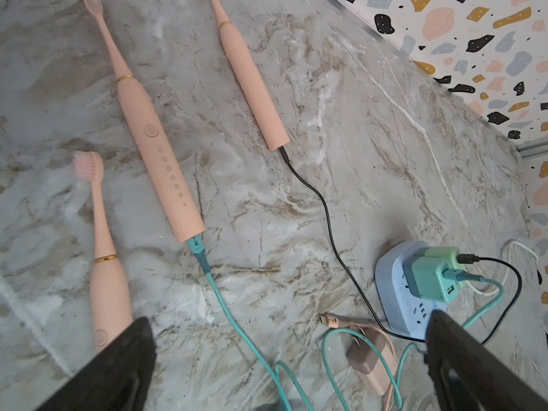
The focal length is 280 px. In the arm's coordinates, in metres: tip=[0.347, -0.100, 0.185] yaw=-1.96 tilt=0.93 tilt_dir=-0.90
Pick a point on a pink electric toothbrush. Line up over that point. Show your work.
Pink electric toothbrush: pixel (187, 226)
Where the gripper would land: (170, 291)
Gap right in the image ≈ 0.003 m
Gap up in the image ≈ 0.048 m
Image right, in the arm's axes = (cos(yaw), sin(yaw)) = (cos(-1.96), sin(-1.96)) = (-0.379, -0.925)
Image up, in the arm's axes = (-sin(yaw), cos(yaw)) = (0.925, -0.379)
Move = gap right × image right + gap up × image up = 0.003 × (-0.379, -0.925) + 0.048 × (0.925, -0.379) = (0.043, -0.021) m
Goal = tip + move = (0.347, -0.100) + (0.043, -0.021) = (0.390, -0.121) m
Length of the move = √(0.043² + (-0.021)²) = 0.048 m
Lined up before moving (within 0.02 m)? 0.048 ≥ 0.02, so no
